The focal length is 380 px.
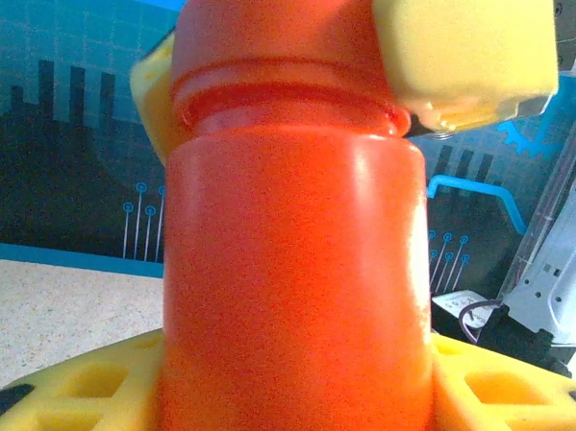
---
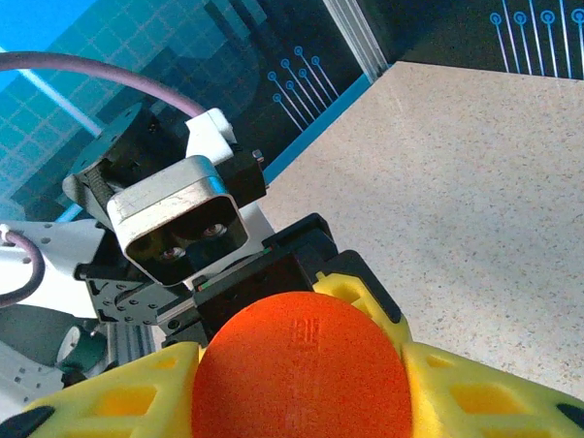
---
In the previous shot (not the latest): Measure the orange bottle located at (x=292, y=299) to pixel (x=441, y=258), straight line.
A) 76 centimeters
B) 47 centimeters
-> A
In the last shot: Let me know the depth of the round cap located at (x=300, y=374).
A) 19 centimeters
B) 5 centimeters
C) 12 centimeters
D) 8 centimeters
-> D
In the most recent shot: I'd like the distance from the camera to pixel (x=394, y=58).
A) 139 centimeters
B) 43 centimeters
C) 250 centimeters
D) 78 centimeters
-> D
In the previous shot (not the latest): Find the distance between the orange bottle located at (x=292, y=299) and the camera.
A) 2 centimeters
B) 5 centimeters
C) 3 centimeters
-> B
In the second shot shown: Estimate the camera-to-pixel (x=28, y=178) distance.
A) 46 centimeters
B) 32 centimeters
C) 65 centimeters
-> C
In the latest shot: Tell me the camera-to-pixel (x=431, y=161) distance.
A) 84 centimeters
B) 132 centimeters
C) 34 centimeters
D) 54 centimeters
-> D
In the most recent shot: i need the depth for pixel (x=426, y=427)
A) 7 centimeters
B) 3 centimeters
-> A
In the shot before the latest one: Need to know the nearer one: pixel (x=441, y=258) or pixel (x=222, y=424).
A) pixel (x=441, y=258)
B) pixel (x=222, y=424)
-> B
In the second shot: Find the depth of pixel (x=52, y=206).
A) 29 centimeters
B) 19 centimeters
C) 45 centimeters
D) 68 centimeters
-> D
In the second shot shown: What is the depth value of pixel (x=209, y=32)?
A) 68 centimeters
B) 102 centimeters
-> A
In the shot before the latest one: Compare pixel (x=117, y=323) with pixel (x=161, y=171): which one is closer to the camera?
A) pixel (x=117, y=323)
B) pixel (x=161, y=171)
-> A
